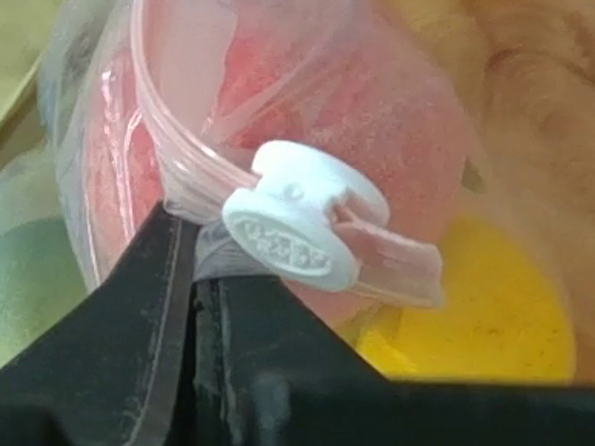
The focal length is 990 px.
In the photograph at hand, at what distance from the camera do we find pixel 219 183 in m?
0.137

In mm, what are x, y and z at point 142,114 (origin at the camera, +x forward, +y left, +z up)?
(145, 23, 16)

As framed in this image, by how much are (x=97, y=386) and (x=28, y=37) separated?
38.2 cm

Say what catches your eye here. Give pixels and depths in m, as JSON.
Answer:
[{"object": "pinkish zip strip", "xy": [146, 49], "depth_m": 0.148}]

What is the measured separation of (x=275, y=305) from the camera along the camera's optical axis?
0.103 metres

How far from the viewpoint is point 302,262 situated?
0.420 ft

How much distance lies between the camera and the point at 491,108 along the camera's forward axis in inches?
14.23

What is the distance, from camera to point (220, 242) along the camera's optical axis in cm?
12.4

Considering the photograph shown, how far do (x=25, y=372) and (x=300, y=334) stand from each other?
0.025 metres

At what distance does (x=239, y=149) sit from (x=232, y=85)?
1.1 centimetres

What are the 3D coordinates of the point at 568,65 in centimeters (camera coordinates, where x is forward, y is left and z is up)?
(34.6, -9.2, 5.5)

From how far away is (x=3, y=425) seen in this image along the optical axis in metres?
0.036

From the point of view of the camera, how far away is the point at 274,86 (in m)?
0.151

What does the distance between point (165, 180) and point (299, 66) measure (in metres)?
0.031

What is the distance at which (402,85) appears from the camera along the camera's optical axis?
0.547 ft
